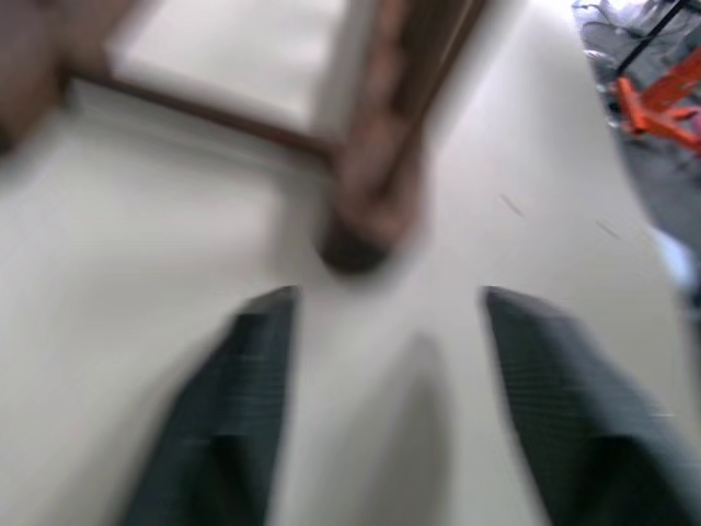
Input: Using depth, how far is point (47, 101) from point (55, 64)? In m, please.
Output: Roughly 0.010 m in a straight line.
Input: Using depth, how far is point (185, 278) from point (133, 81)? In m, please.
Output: Roughly 0.062 m in a straight line.
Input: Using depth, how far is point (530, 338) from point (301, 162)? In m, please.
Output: Roughly 0.086 m in a straight line.
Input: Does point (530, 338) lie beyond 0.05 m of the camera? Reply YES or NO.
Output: YES
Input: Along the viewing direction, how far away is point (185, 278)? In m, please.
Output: 0.105 m or so.
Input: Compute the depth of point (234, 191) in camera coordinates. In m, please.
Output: Somewhere near 0.123 m.
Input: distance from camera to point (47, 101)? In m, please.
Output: Roughly 0.116 m.
